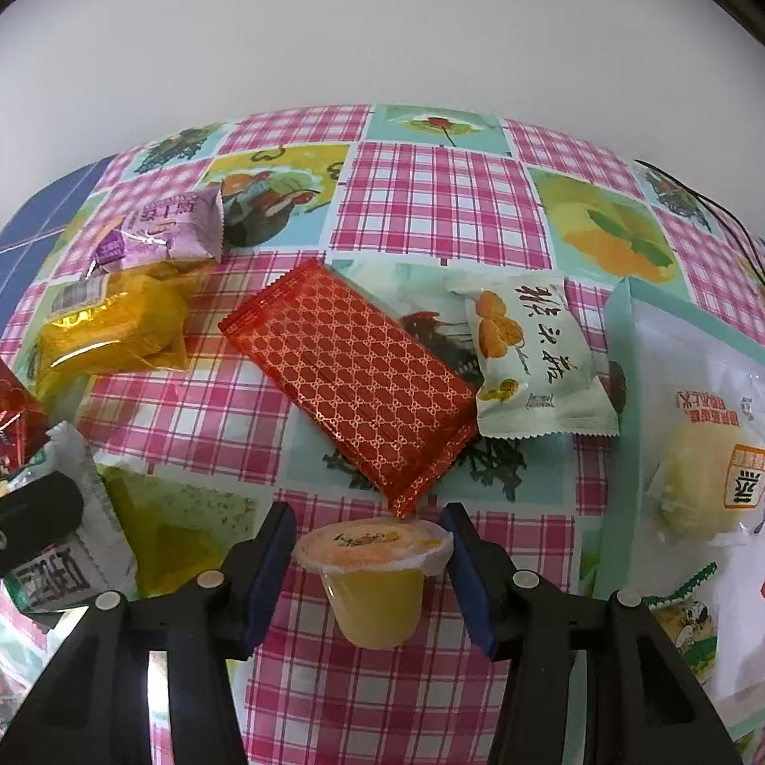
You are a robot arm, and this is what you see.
(1) Can you estimate how wide the red packet at pixel <394, 410> actually is, in cm? Number only.
Solution: 5
(2) How much distance separates the camera from the red packet at pixel <394, 410>, in cm? Number only.
Solution: 13
